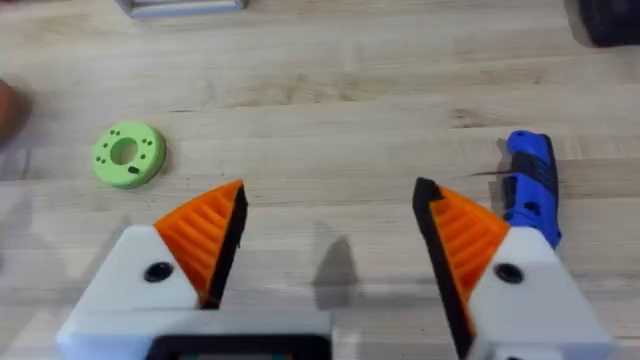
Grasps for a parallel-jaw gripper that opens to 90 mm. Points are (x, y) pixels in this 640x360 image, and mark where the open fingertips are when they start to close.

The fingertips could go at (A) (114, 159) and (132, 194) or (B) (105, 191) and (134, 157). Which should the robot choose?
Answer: B

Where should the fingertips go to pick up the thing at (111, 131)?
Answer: [[106, 192], [131, 157]]

